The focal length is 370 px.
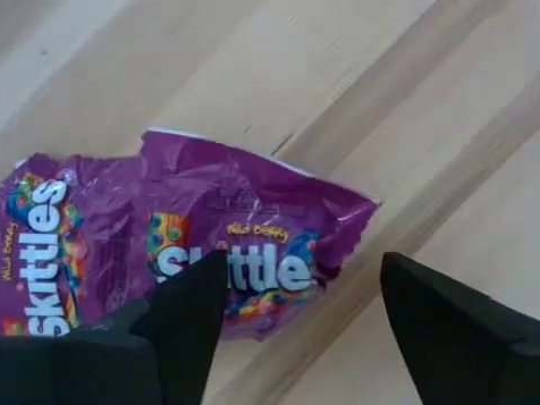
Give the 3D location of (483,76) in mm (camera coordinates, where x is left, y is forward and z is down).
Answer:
(-84, 143, -50)

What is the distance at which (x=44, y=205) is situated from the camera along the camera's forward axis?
11.6 centimetres

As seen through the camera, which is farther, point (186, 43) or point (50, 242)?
point (186, 43)

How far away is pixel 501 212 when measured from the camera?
13.7 cm

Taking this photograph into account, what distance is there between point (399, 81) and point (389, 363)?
11.0 centimetres

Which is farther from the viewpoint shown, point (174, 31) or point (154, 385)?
point (174, 31)

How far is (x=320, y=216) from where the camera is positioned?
0.338ft

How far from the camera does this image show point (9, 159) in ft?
0.536

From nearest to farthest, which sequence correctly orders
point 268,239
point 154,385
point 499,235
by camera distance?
point 154,385, point 268,239, point 499,235

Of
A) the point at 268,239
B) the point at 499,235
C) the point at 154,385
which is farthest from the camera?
the point at 499,235

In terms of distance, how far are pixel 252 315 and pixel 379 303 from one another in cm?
5.9

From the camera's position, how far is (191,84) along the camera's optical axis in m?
0.158

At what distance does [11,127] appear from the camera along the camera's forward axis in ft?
0.542

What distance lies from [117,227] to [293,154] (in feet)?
0.238

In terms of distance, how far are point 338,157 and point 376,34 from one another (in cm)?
5.4

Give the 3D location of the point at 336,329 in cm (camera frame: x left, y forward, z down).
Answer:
(-2.5, 13.9, 4.8)

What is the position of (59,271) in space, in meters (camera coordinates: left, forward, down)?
(0.064, 0.112, 0.021)

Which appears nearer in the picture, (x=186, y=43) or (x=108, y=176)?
(x=108, y=176)

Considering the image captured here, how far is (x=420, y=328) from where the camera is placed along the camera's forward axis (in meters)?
0.079

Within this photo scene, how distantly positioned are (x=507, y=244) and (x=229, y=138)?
115 millimetres

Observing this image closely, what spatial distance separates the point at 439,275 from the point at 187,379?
0.060m

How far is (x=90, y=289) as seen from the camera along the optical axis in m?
0.109

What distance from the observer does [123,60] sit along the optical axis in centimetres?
16.3
